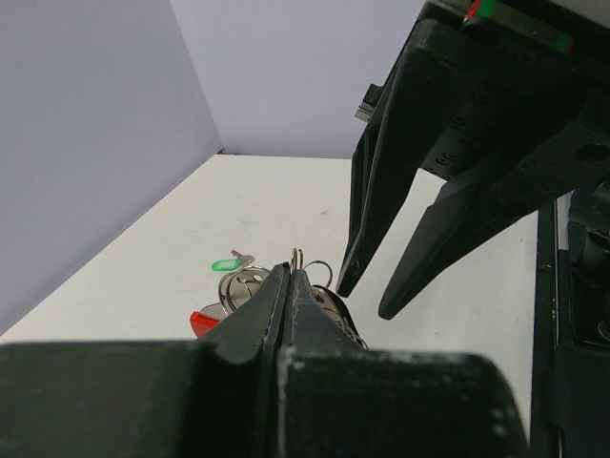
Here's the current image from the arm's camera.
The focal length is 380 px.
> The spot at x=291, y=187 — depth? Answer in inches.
28.9 in.
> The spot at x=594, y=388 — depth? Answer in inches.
13.5 in.
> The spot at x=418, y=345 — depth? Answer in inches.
16.3 in.
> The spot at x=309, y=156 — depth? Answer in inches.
34.4 in.
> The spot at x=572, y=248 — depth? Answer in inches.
18.1 in.
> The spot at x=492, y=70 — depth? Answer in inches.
4.5 in.
